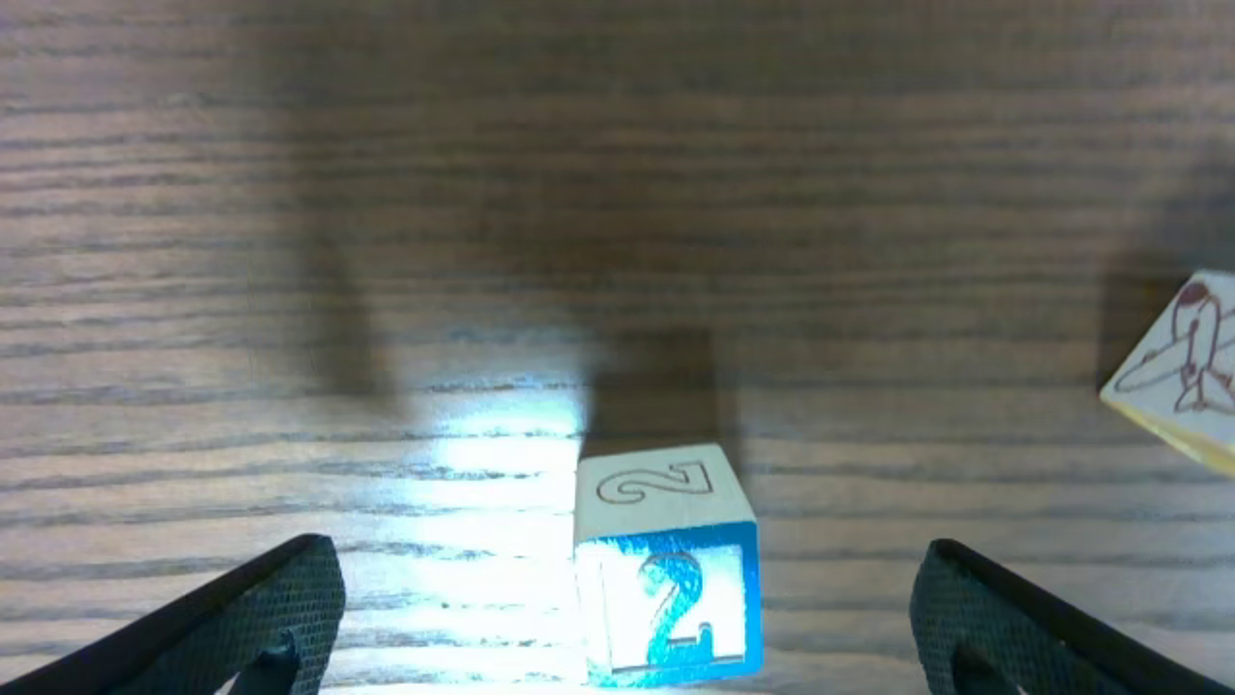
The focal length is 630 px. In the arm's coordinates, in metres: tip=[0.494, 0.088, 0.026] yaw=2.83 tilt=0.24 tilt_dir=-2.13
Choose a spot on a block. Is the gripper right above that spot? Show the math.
Block: pixel (666, 541)
Where the gripper would land: (614, 561)
Offset right in the picture ≈ 0.008 m
Offset up in the picture ≈ 0.002 m
Picture right, in the arm's axes = (cos(yaw), sin(yaw)) = (cos(2.83), sin(2.83)) = (-0.952, 0.307)
Picture up, in the arm's axes = (-sin(yaw), cos(yaw)) = (-0.307, -0.952)
Move = offset right * picture right + offset up * picture up = 0.008 * (-0.952, 0.307) + 0.002 * (-0.307, -0.952) = (-0.008, 0.001) m
New position = tip + move = (0.494, 0.088) + (-0.008, 0.001) = (0.486, 0.089) m
Length of the move = sqrt((-0.008)^2 + 0.001^2) = 0.008 m
Lined up (within 0.02 m)? 0.008 < 0.02, so yes
